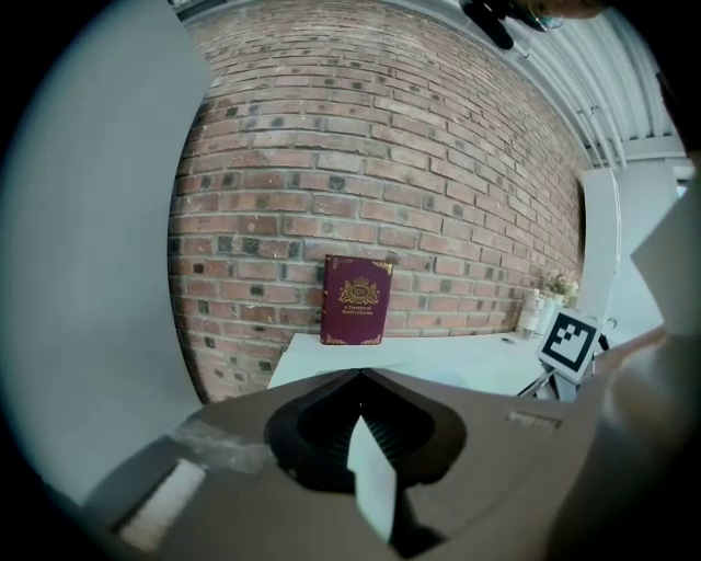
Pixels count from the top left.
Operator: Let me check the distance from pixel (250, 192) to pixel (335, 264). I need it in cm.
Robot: about 29.1 cm
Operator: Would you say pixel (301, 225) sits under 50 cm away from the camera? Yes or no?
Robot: yes
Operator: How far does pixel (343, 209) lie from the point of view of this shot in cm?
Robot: about 38.8 cm
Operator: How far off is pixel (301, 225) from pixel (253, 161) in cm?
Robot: about 22.1 cm
